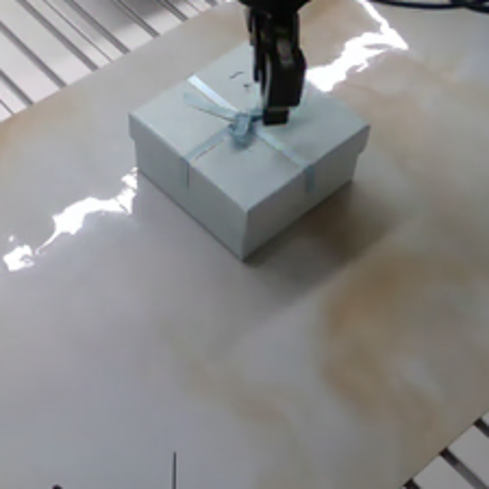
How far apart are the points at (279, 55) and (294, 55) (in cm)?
1.1
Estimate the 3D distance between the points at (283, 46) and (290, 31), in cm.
1.5
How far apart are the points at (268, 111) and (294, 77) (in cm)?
7.4
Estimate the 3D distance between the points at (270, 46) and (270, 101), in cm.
4.1
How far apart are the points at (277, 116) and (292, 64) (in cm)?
8.4
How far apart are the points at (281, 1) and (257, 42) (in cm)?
5.2
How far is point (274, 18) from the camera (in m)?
0.742
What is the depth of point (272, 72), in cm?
74.4
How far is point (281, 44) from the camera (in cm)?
74.4
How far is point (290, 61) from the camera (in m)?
0.738
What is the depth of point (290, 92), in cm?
78.2
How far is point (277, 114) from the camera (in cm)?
81.6
